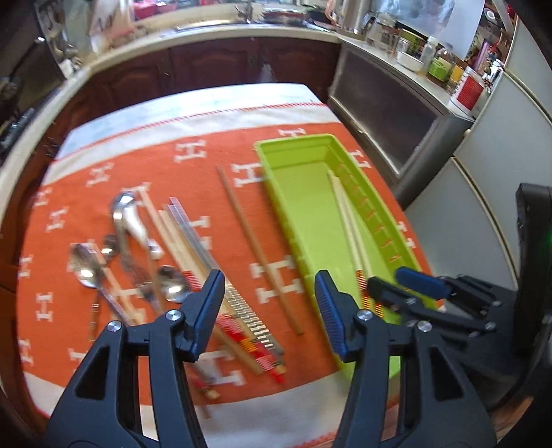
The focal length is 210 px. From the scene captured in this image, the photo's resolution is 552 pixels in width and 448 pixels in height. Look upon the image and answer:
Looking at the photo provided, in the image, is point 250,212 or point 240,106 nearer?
point 250,212

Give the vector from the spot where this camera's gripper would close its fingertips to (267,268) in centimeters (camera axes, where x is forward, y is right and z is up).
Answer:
(8.9, -0.3, -2.0)

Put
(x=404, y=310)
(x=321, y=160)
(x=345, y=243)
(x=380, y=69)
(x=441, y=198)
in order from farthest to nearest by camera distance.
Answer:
(x=380, y=69)
(x=441, y=198)
(x=321, y=160)
(x=345, y=243)
(x=404, y=310)

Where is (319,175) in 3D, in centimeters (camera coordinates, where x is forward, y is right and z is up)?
(29.9, 7.1, 6.0)

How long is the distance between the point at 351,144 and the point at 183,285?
34.8 centimetres

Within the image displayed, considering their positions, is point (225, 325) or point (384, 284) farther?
point (225, 325)

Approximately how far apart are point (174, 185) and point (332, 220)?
217 mm

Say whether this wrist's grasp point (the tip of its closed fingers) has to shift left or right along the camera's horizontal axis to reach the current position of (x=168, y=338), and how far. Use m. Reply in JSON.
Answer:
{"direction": "left", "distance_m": 0.036}

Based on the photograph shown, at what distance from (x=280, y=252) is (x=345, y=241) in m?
0.081

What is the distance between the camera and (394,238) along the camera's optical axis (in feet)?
0.696

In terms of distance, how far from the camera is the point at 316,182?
0.954ft

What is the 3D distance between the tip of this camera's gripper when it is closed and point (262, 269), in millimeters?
94

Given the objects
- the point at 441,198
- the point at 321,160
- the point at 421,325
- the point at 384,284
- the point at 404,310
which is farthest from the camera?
the point at 441,198

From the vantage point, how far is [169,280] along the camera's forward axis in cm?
19.6

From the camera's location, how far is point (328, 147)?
0.972 feet

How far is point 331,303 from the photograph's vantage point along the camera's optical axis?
90mm

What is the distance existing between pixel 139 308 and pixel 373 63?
95.4cm

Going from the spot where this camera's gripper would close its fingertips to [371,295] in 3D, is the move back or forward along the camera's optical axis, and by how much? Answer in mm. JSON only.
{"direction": "forward", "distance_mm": 19}

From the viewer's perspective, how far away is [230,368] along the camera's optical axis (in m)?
0.163

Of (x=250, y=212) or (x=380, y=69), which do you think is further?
(x=380, y=69)

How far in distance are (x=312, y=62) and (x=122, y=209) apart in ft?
3.206

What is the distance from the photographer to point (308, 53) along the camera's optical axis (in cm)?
73.9

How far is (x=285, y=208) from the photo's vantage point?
0.209m

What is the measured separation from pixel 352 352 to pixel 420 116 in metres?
0.715

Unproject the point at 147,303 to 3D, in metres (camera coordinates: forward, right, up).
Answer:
(0.187, -0.133, -0.093)

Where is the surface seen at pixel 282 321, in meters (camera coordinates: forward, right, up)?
(0.194, 0.012, -0.104)

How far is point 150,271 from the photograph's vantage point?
0.676 feet
